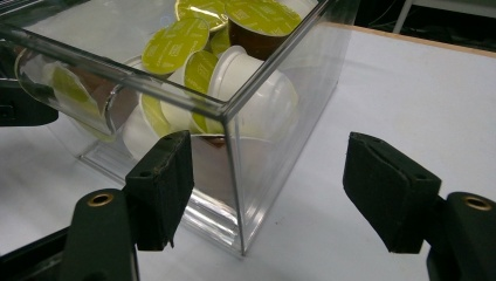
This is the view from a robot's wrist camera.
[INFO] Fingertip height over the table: 6.8 cm
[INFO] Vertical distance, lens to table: 15.7 cm
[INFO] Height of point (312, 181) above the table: 0.0 cm
